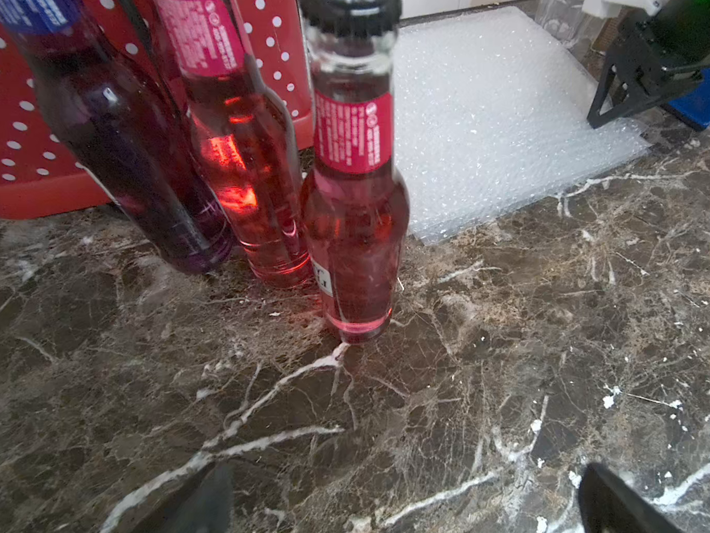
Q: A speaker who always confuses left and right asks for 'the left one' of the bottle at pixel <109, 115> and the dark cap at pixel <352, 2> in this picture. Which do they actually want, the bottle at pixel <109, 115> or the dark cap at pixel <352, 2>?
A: The dark cap
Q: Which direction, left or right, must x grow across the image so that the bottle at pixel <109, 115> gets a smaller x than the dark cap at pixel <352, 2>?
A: Right
